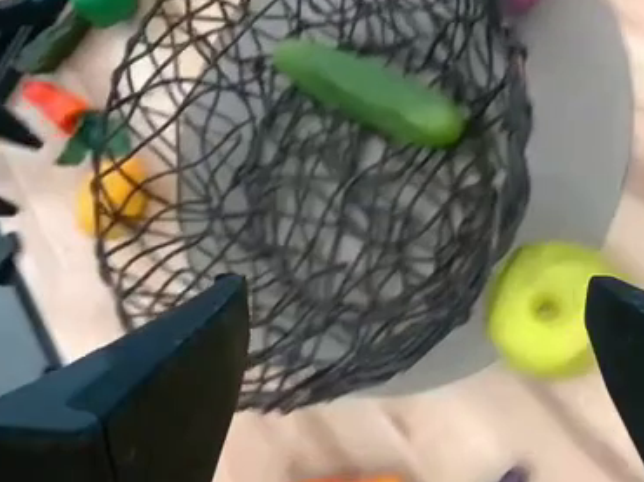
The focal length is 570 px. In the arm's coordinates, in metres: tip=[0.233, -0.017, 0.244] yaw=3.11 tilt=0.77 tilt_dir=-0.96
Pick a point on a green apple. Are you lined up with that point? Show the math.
Green apple: pixel (538, 291)
Spot straight below the gripper: (615, 325)
Error right in the image ≈ -0.027 m
Error up in the image ≈ 0.016 m
Image right, in the arm's axes = (cos(yaw), sin(yaw)) = (cos(3.11), sin(3.11)) = (-1.000, 0.032)
Image up, in the arm's axes = (-sin(yaw), cos(yaw)) = (-0.032, -1.000)
Move = error right * image right + error up * image up = -0.027 * (-1.000, 0.032) + 0.016 * (-0.032, -1.000) = (0.026, -0.017) m
Target = tip + move = (0.233, -0.017) + (0.026, -0.017) = (0.259, -0.034) m
Distance to move = sqrt(0.026^2 + (-0.017)^2) = 0.031 m
Lined up (within 0.02 m)? 0.031 >= 0.02, so no
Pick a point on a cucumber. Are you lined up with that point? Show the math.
Cucumber: pixel (383, 100)
Spot straight below the gripper: (615, 325)
Error right in the image ≈ -0.125 m
Error up in the image ≈ 0.147 m
Image right, in the arm's axes = (cos(yaw), sin(yaw)) = (cos(3.11), sin(3.11)) = (-1.000, 0.032)
Image up, in the arm's axes = (-sin(yaw), cos(yaw)) = (-0.032, -1.000)
Move = error right * image right + error up * image up = -0.125 * (-1.000, 0.032) + 0.147 * (-0.032, -1.000) = (0.120, -0.151) m
Target = tip + move = (0.233, -0.017) + (0.120, -0.151) = (0.353, -0.168) m
Distance to move = sqrt(0.120^2 + (-0.151)^2) = 0.193 m
Lined up (within 0.02 m)? 0.193 >= 0.02, so no
